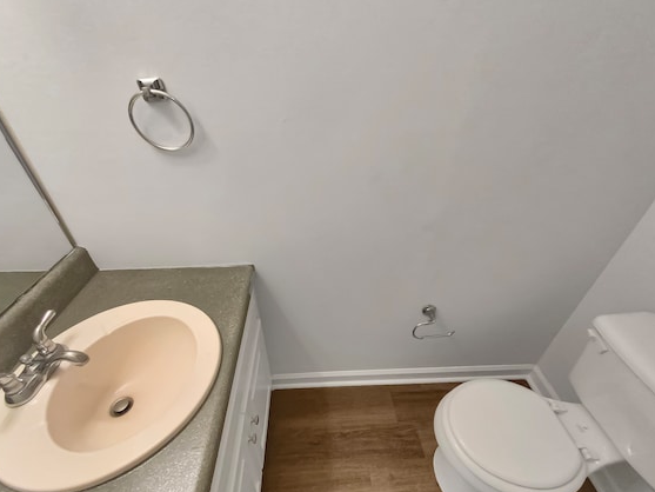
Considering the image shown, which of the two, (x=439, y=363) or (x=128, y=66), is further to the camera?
(x=439, y=363)

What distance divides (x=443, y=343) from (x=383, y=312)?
379 millimetres

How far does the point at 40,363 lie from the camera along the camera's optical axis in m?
0.65

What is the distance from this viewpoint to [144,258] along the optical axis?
3.32 feet

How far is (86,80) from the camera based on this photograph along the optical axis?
0.72 meters

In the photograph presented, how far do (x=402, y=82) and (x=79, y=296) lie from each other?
116cm

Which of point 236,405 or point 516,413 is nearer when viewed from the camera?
point 236,405

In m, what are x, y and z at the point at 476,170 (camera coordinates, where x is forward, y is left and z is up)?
(0.92, -0.46, 0.23)

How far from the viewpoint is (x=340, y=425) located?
1340mm

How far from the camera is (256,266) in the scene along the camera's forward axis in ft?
3.49

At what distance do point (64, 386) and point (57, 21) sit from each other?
83cm

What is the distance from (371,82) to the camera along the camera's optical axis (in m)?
0.77

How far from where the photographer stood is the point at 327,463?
1211 millimetres

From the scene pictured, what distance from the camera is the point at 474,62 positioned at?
757 millimetres

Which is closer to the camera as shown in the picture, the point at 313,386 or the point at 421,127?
the point at 421,127

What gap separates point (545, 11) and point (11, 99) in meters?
1.29

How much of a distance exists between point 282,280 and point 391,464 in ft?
3.03

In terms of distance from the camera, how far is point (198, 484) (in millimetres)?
508

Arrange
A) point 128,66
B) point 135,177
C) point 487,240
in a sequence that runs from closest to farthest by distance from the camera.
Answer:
point 128,66, point 135,177, point 487,240

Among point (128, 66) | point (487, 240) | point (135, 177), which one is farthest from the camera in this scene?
point (487, 240)

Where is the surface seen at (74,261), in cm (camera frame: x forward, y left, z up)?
(93, 82, -5)

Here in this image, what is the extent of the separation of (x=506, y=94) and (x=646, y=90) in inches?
14.6

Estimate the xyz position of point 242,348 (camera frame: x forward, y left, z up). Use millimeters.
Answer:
(882, 262, -322)
